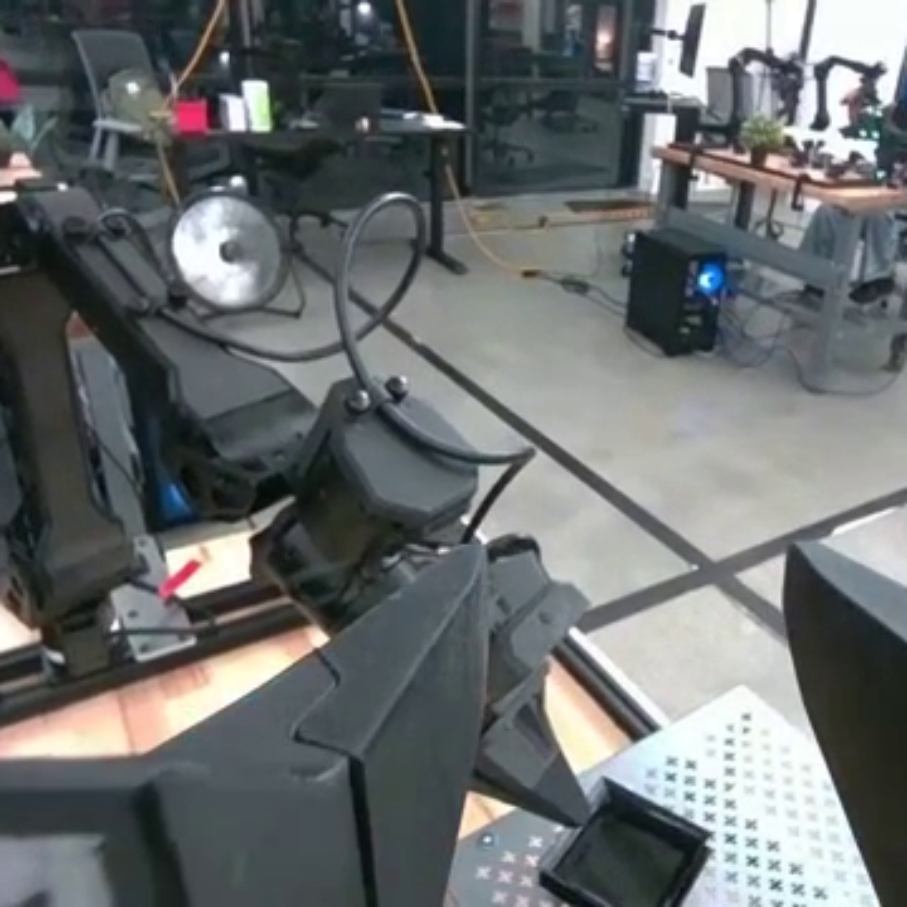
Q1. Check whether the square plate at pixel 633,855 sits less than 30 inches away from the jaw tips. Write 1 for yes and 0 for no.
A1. 1

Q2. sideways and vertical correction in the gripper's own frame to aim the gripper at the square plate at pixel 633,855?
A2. 0.7 inches to the right, then 10.8 inches down

